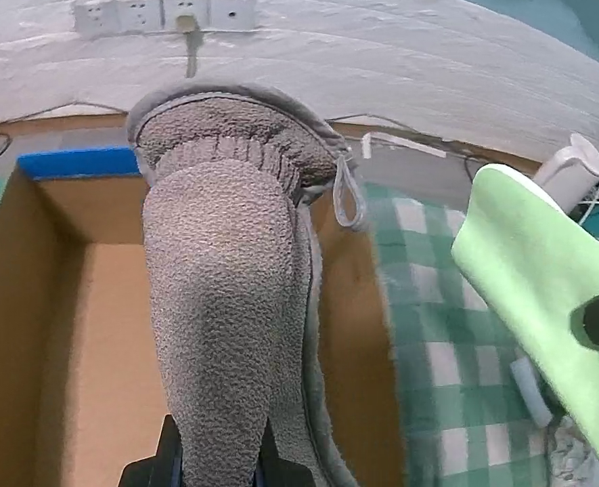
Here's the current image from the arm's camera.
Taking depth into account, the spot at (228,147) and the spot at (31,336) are 21.9 centimetres apart.
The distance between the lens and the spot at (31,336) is 23.9 centimetres.
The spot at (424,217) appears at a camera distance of 38.0 centimetres.
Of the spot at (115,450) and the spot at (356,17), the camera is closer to the spot at (115,450).
